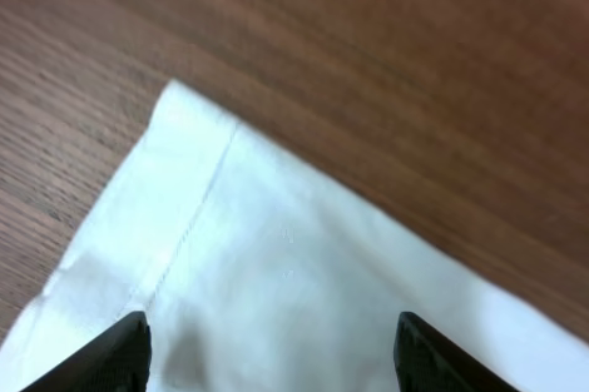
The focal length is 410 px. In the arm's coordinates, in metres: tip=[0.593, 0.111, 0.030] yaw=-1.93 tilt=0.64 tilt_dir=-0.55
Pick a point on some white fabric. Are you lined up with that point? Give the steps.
White fabric: at (227, 243)
Spot straight below the gripper: (257, 312)
Error right in the picture ≈ -0.010 m
Error up in the picture ≈ 0.022 m
Picture right, in the arm's axes = (cos(yaw), sin(yaw)) = (cos(-1.93), sin(-1.93)) = (-0.352, -0.936)
Picture up, in the arm's axes = (-sin(yaw), cos(yaw)) = (0.936, -0.352)
Move = error right × picture right + error up × picture up = -0.010 × (-0.352, -0.936) + 0.022 × (0.936, -0.352) = (0.024, 0.002) m
New position = tip + move = (0.593, 0.111) + (0.024, 0.002) = (0.617, 0.113) m
Length of the move = √(0.024² + 0.002²) = 0.024 m
Lined up (within 0.02 m)? 0.024 ≥ 0.02, so no
